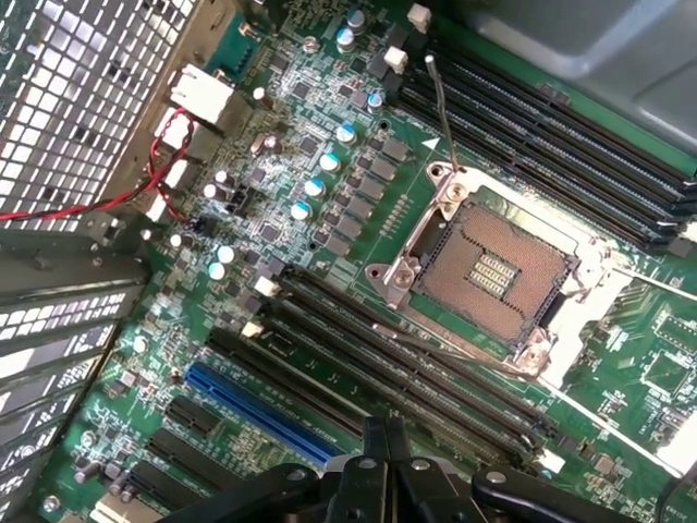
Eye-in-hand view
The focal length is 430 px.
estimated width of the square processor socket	5.8 cm
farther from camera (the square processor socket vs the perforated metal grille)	the square processor socket
